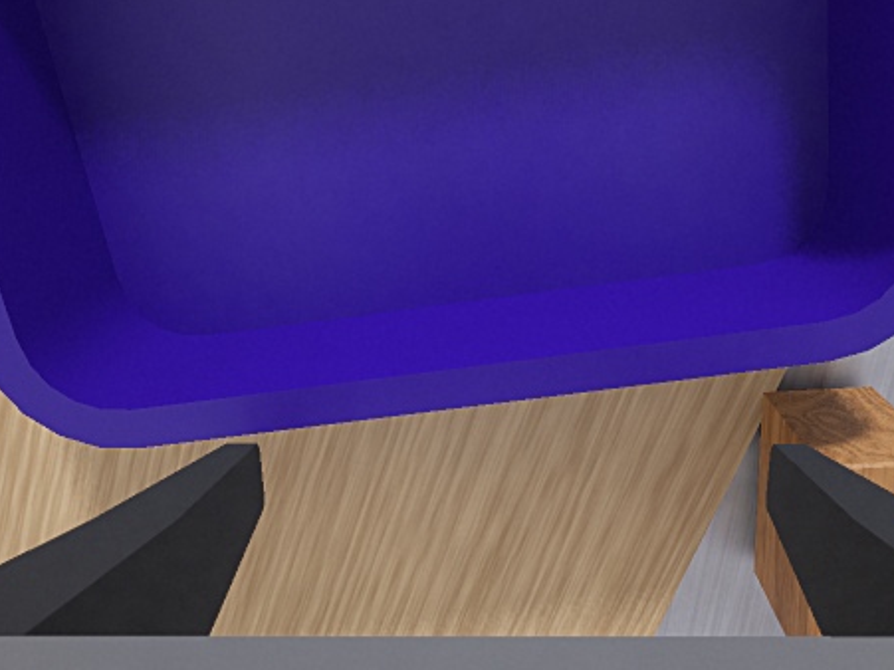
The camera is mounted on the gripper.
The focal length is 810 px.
- sideways alignment to the tray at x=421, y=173: 2 centimeters to the left
- sideways alignment to the surface at x=264, y=80: 5 centimeters to the left
- sideways alignment to the surface at x=863, y=268: 6 centimeters to the right
- required vertical fingertip shift to the tray, wrist frame: 4 centimeters up
